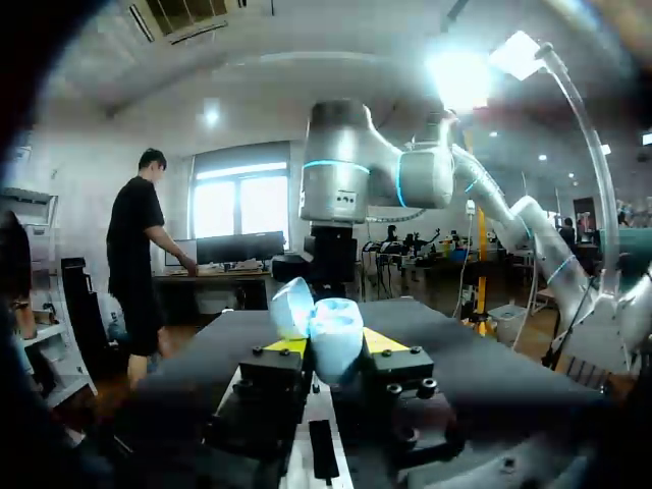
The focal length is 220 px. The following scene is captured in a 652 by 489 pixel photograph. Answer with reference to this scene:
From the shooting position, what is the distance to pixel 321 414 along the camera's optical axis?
20.7 centimetres

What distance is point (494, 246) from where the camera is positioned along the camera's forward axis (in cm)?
180.8

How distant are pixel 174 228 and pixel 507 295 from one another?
434.0 cm

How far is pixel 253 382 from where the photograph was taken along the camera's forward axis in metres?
0.08

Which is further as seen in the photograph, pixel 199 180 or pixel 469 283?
pixel 199 180

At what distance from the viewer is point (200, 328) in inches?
84.17

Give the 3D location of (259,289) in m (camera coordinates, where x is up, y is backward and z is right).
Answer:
(-0.425, -2.116, -0.796)

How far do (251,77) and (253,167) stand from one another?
1439 mm

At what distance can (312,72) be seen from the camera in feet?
5.08

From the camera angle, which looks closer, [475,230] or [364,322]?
[364,322]

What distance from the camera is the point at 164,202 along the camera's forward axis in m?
2.35

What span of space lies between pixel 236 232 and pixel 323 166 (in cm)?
289.2

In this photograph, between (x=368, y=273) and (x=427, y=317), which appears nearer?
(x=427, y=317)

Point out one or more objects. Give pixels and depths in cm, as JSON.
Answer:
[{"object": "case", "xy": [321, 326], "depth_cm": 11.4}]

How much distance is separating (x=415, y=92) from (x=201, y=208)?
3.29 m

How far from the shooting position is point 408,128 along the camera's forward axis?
2645 mm

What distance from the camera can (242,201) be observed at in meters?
2.82

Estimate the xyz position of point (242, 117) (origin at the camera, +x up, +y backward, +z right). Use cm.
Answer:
(158.8, -206.0, -111.8)
